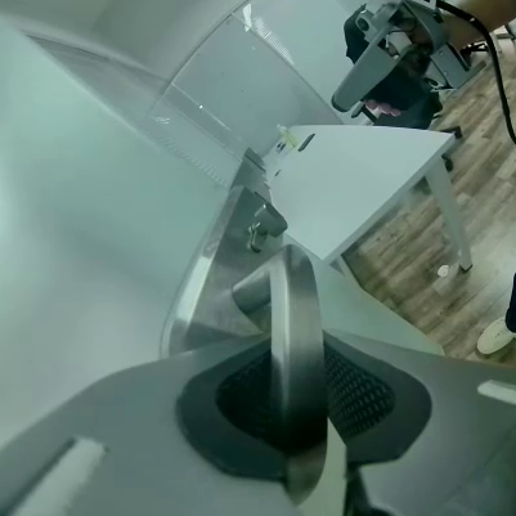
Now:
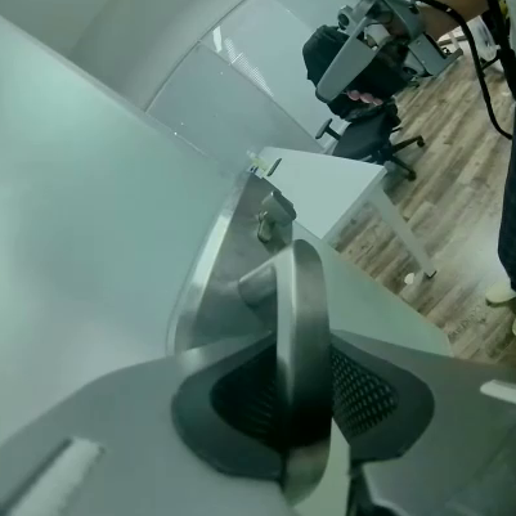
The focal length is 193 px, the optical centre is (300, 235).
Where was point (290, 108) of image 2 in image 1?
[320, 89]
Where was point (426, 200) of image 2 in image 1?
[463, 191]
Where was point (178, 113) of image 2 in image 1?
[204, 86]
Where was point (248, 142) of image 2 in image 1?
[277, 118]
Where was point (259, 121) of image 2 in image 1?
[287, 99]
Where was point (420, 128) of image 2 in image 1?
[457, 119]
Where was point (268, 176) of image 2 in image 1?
[297, 154]
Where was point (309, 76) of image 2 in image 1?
[348, 53]
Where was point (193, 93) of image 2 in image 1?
[222, 66]
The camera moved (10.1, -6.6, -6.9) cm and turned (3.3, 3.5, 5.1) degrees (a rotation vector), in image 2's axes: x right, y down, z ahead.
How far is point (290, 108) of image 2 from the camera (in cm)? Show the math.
Match in image 1: (320, 89)
Lens distortion: too large to triangulate
Estimated depth ≈ 229.1 cm
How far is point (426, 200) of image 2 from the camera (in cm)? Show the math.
Match in image 1: (463, 191)
Lens distortion: too large to triangulate
Estimated depth ≈ 110.7 cm
